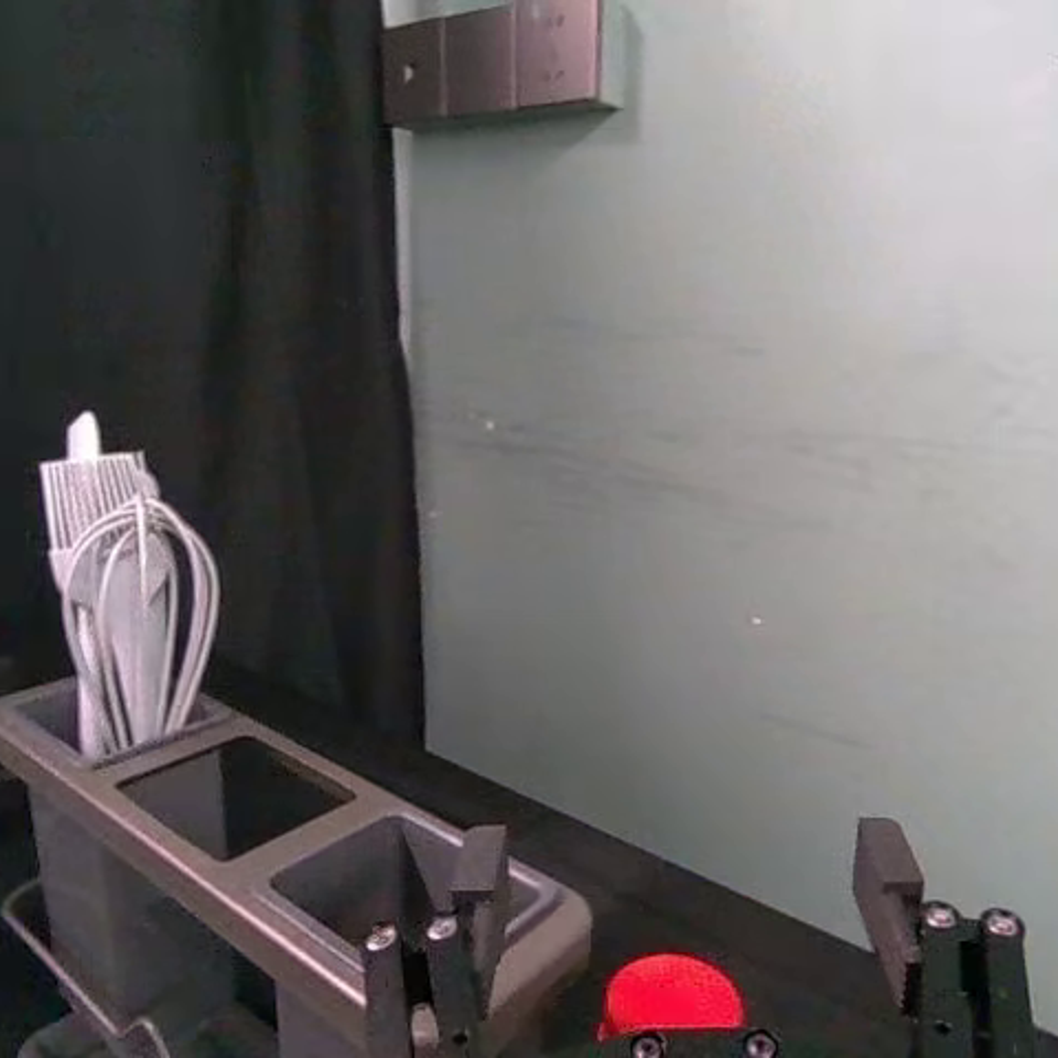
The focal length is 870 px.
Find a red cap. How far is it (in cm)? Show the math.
Location: (660, 990)
Edge pixels: (608, 999), (735, 988)
Apparent size = √((735 − 608)² + (999 − 988)²) = 127 px
Real size ≈ 2.7 cm
Depth = focal length × real size ÷ apparent size = 870 × 2.7 ÷ 127 = 18.5 cm
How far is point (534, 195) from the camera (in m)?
0.810
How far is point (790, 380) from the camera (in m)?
0.702
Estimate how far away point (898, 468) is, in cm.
66.7
